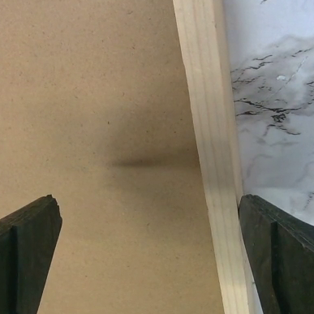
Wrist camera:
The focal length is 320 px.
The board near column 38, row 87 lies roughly 0.090 metres from the fingertips.
